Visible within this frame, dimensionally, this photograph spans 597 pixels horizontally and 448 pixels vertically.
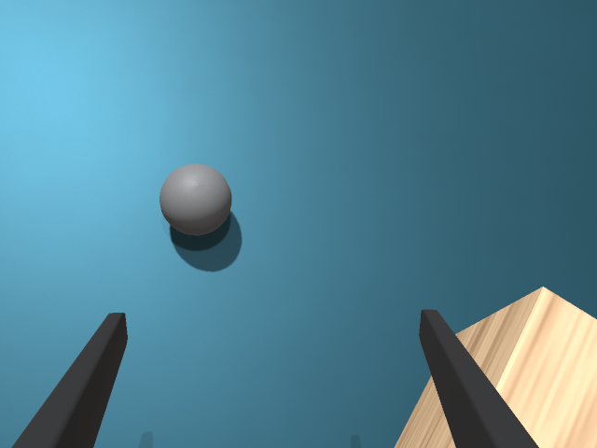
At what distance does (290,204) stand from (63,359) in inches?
4.20

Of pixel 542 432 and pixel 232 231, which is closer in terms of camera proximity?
pixel 542 432

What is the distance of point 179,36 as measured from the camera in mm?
291

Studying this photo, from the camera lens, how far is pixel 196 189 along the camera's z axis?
236 millimetres

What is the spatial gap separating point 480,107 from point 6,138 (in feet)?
0.69

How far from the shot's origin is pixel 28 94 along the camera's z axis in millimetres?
270

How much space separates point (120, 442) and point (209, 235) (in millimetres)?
84

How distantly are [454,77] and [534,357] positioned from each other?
165mm

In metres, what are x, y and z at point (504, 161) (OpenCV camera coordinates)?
(0.093, -0.028, 0.293)

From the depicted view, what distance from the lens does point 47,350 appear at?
0.23 m

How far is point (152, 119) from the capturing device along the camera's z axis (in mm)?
274

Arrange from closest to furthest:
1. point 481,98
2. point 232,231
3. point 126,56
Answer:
point 232,231 < point 126,56 < point 481,98

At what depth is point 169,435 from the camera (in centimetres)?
23.0

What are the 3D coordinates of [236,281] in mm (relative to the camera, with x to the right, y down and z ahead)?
(-25, 23, 254)

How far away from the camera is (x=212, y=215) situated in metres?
0.24

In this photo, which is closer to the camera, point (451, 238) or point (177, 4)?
point (451, 238)

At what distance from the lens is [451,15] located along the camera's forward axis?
31.9 cm
